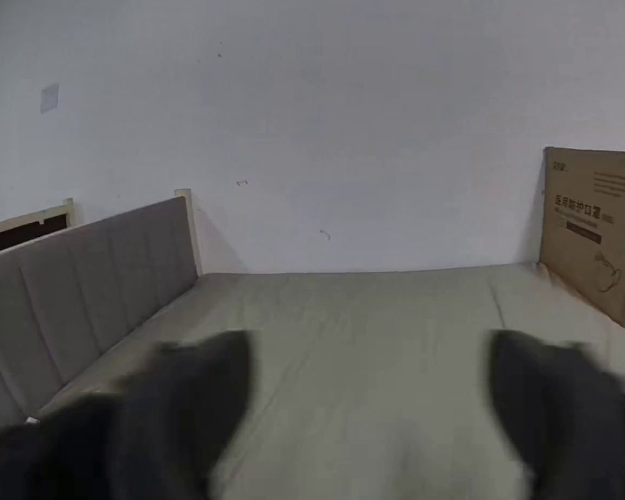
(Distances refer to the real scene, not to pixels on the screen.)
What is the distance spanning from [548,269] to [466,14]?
43.25 inches

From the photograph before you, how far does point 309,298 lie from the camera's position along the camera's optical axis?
105.9 cm

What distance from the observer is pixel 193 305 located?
106.8cm

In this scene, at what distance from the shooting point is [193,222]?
131.4cm

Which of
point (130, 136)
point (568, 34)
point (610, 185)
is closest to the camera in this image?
point (610, 185)

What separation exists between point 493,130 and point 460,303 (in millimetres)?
683

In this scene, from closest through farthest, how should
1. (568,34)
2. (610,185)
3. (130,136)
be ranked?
(610,185) → (568,34) → (130,136)

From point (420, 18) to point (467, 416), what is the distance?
1.276 meters

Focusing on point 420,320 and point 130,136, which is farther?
point 130,136

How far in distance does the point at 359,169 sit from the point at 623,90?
52.28 inches

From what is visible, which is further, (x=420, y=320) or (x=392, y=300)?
(x=392, y=300)

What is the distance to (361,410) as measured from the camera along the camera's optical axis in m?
0.553

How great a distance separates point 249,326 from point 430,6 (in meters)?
1.316

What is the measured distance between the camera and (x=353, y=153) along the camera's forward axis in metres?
1.113

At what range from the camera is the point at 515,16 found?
2.569ft

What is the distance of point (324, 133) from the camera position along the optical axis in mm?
1109

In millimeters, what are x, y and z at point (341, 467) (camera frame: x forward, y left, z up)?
(433, -30, -363)

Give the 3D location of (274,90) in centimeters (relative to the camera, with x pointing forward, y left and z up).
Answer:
(109.1, 16.9, 61.4)

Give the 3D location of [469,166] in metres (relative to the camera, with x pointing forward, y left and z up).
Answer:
(1.042, -0.604, 0.315)

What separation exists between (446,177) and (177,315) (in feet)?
3.615

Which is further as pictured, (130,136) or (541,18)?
(130,136)

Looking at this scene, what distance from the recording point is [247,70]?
1.083 meters

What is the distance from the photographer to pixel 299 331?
2.821ft
